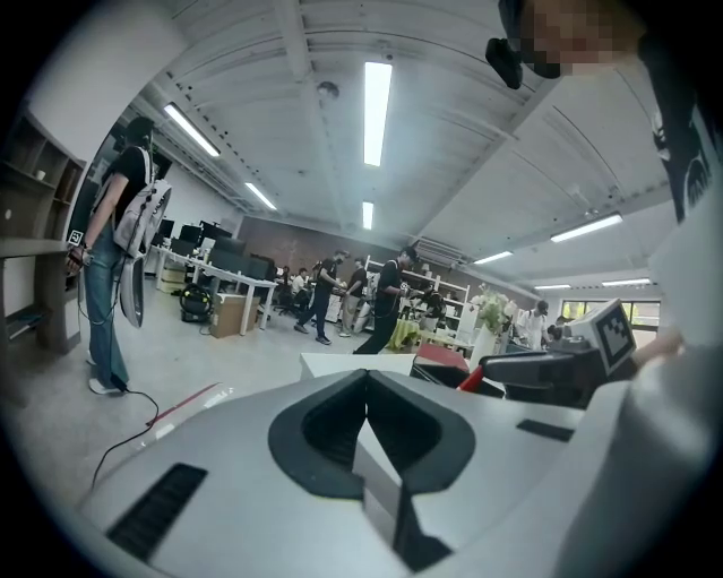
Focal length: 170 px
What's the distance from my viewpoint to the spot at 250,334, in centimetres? 211.2 centimetres, roughly.
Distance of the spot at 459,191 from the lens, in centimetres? Somewhere near 204.6 centimetres.
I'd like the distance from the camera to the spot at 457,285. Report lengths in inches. Maybe 175.9 inches.
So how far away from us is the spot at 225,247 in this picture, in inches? Roughly 80.5 inches from the viewpoint.
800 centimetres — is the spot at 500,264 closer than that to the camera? yep
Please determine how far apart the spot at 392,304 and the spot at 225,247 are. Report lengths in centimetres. About 242.3 centimetres apart.
